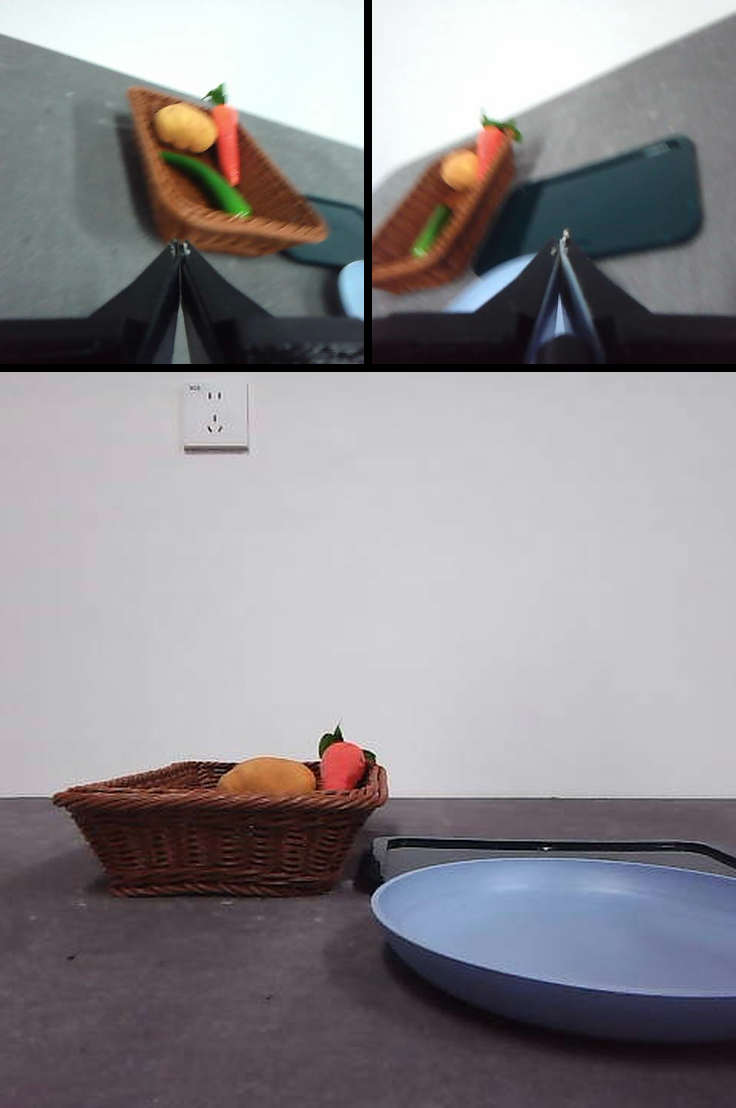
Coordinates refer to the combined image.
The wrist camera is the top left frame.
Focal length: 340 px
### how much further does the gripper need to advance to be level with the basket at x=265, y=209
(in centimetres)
27.2 cm

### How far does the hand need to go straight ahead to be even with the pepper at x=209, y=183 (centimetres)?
26.8 cm

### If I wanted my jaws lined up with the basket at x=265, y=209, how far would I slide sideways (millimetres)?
right by 106 mm

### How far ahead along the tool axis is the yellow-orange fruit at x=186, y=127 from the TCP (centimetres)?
34.7 cm

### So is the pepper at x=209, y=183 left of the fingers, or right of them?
right

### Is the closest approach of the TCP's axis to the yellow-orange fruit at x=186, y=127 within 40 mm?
yes

